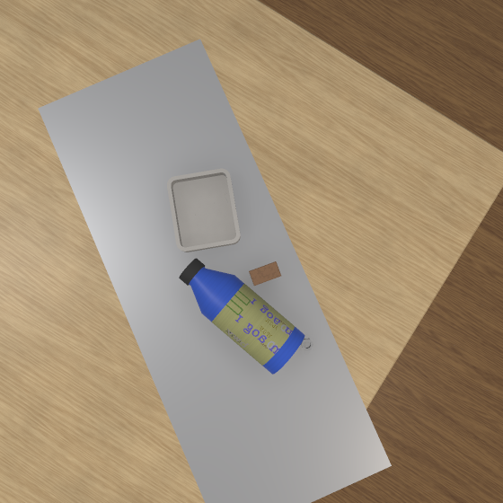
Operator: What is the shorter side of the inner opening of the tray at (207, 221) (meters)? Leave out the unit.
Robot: 0.07
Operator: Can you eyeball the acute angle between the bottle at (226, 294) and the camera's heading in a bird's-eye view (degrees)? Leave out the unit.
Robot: 51
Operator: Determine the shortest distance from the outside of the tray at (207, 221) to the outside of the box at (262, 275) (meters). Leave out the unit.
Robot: 0.04
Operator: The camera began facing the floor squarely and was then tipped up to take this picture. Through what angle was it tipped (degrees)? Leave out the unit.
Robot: 3
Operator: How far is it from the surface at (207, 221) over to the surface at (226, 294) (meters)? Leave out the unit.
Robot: 0.10
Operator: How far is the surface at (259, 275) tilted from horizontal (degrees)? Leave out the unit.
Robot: 0
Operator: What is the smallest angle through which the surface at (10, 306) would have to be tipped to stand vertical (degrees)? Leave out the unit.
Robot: 90
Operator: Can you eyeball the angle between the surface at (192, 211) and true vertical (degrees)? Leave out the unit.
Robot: 90
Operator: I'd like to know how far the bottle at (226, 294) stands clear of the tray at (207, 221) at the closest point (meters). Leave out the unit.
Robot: 0.01
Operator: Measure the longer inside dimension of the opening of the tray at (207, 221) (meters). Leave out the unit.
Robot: 0.08
